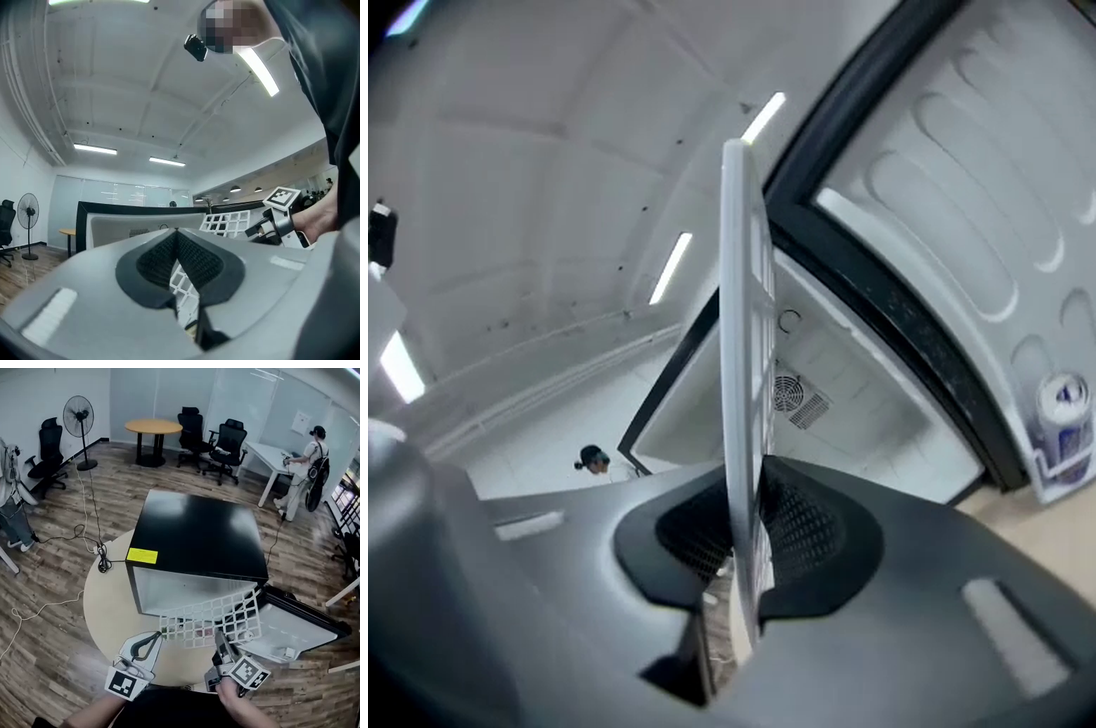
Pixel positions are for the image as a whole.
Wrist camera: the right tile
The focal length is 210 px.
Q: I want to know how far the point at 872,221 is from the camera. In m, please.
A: Approximately 0.11 metres
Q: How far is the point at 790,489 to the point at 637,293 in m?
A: Approximately 4.77 metres
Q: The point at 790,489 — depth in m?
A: Approximately 0.08 metres
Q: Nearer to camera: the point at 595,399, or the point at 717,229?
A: The point at 595,399
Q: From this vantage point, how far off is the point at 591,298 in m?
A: Approximately 3.38 metres
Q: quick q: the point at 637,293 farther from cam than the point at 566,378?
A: Yes
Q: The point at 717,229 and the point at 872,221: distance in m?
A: Approximately 4.65 metres
